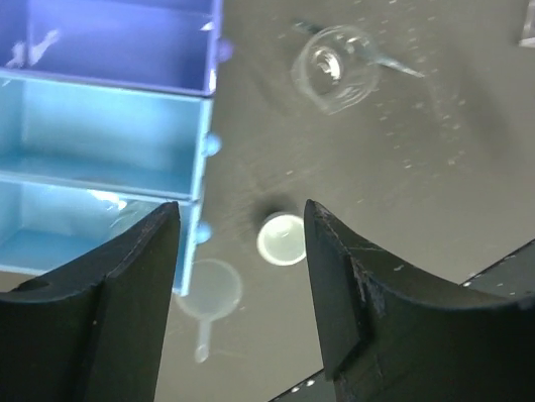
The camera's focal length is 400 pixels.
Question: Is the gripper to the left of the white cup at pixel x=280, y=239 in the image?
(a) Yes (b) No
Answer: (a) Yes

Question: How much lateral travel brings the tool tip in line with the blue box at pixel x=65, y=23?
(a) right by 152 millimeters (b) left by 152 millimeters
Answer: (b) left by 152 millimeters

Question: What is the forward (approach-axis) distance from the jaw tips to the white cup at pixel x=280, y=239?
(a) 40 millimeters (b) 19 millimeters (c) 186 millimeters (d) 86 millimeters
Answer: (d) 86 millimeters

